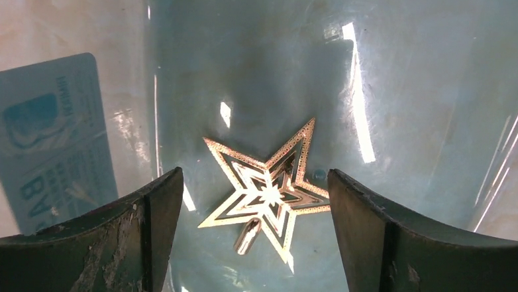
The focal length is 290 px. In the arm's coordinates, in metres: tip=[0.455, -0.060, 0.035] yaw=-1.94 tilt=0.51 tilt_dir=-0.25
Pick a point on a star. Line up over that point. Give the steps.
Star: pixel (273, 196)
Going straight down, the gripper lands at: (256, 163)
Error right in the picture: about 0.010 m
Error up in the picture: about -0.021 m
Picture right, in the arm's axes = (cos(yaw), sin(yaw)) = (cos(-1.94), sin(-1.94)) = (-0.361, -0.933)
Picture up, in the arm's axes = (-sin(yaw), cos(yaw)) = (0.933, -0.361)
Move = error right * picture right + error up * picture up = 0.010 * (-0.361, -0.933) + (-0.021) * (0.933, -0.361) = (-0.023, -0.002) m
Goal = tip + move = (0.455, -0.060) + (-0.023, -0.002) = (0.432, -0.062) m
Distance to move = sqrt((-0.023)^2 + (-0.002)^2) = 0.023 m
Already lined up (within 0.02 m)? 0.023 >= 0.02, so no
